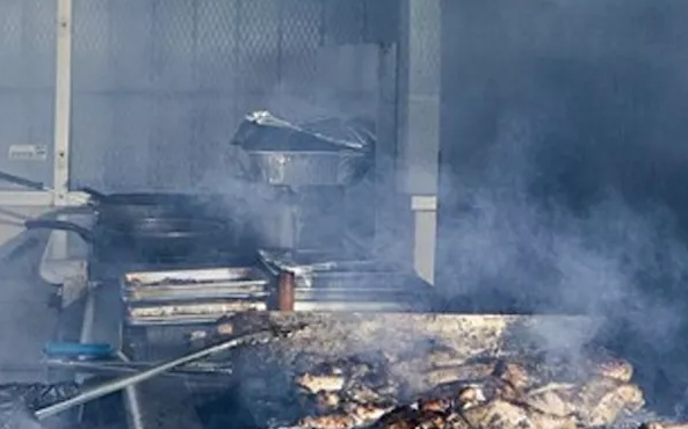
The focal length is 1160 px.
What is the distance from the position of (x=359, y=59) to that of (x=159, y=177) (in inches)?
66.3

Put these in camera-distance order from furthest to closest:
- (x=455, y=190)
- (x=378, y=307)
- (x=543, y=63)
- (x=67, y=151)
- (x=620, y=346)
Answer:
(x=67, y=151) > (x=455, y=190) > (x=543, y=63) > (x=378, y=307) > (x=620, y=346)

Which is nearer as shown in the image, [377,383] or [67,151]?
[377,383]

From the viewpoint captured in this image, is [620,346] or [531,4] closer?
[620,346]

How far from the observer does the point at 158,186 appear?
8.37 m

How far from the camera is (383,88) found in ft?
22.2

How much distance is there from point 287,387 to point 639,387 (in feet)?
2.73

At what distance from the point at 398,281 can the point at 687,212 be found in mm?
1016

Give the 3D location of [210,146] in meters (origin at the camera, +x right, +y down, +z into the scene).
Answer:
(-0.98, -0.50, 8.49)

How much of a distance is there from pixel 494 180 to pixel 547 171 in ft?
1.99

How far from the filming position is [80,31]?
26.9 ft

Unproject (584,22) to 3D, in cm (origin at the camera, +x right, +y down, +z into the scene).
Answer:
(82, -66, 410)

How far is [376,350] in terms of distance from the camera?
3.02 metres

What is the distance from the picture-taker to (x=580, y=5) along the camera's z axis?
4.13m

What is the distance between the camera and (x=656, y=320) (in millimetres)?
3296

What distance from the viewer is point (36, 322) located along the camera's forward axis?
26.4 ft

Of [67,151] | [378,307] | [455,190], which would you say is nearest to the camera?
[378,307]

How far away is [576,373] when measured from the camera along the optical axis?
2736 millimetres

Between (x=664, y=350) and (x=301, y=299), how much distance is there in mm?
1118

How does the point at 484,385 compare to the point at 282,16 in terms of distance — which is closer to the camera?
the point at 484,385

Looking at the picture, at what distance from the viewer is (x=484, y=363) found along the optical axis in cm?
297

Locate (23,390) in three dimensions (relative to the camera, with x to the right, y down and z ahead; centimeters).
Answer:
(-59, 32, 209)

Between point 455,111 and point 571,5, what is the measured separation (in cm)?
136
